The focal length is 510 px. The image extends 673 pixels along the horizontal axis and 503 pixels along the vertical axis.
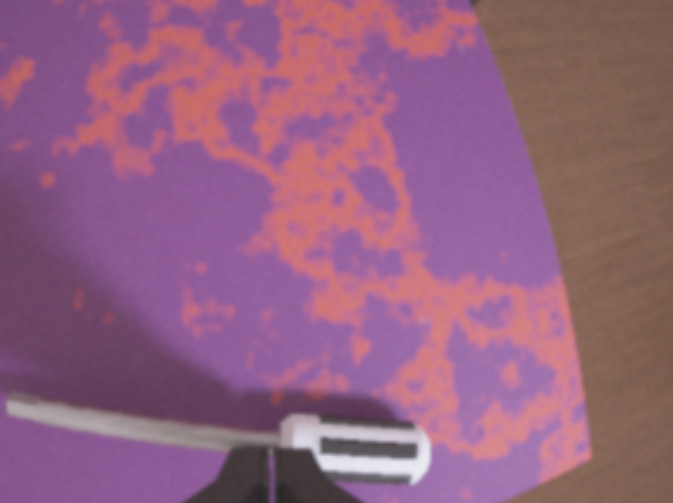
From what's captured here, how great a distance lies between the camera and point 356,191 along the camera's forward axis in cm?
15.0

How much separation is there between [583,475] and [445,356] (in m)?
1.071

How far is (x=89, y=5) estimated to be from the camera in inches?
5.47

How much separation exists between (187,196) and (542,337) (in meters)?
0.121

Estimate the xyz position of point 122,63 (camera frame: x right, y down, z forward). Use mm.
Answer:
(-64, -59, 140)

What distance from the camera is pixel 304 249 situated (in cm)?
14.6

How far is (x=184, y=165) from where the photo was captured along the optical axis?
0.141 m

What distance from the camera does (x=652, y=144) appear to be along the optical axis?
3.435 ft

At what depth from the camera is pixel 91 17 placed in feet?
0.456

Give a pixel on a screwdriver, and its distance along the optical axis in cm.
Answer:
(328, 435), 12.8 cm

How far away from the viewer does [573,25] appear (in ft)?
3.375

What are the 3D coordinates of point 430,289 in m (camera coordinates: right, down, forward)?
(0.029, 0.011, 0.152)

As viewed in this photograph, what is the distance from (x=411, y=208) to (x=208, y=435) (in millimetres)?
87

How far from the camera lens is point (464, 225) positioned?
6.10 inches
